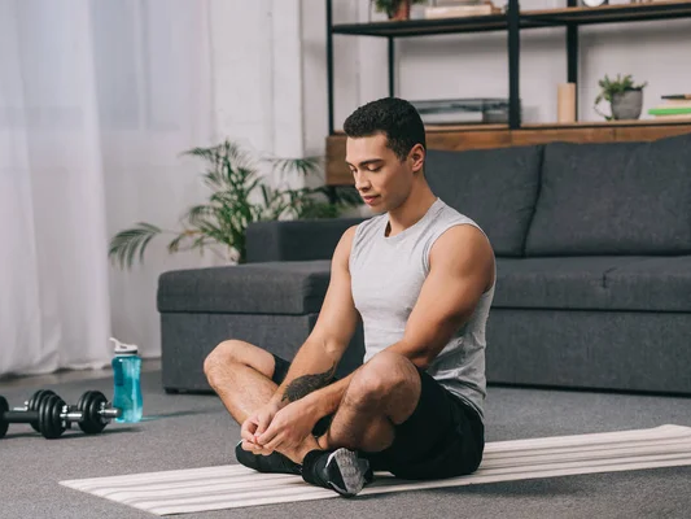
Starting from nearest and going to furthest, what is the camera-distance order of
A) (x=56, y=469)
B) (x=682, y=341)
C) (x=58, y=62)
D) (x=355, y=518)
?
(x=355, y=518)
(x=56, y=469)
(x=682, y=341)
(x=58, y=62)

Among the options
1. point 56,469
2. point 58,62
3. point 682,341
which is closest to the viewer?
point 56,469

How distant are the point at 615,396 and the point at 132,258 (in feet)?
7.99

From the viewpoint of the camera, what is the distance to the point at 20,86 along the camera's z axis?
17.5ft

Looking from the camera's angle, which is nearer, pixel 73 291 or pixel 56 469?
pixel 56 469

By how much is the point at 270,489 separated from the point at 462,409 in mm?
445

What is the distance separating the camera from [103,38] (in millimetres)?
5754

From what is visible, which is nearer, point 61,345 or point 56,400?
point 56,400

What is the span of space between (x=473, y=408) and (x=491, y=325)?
167 cm

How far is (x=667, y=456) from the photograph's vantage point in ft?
10.6

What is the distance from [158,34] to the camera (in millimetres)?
6071

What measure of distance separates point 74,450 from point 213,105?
312cm

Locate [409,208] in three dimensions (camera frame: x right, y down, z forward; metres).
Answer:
(0.14, -0.11, 2.99)

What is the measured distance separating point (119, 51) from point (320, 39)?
107 cm

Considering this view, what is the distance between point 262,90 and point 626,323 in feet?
8.58

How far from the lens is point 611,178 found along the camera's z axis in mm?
4977

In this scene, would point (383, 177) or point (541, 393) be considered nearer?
point (383, 177)

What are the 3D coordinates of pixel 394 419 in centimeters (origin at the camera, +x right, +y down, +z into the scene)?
(10, 32, 276)

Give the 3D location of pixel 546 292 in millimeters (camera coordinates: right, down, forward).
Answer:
(657, 108, 4495)

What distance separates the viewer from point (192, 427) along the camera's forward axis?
12.8 ft

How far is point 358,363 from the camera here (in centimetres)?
461

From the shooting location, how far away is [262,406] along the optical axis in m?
3.05

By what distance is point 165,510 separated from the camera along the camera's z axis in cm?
276
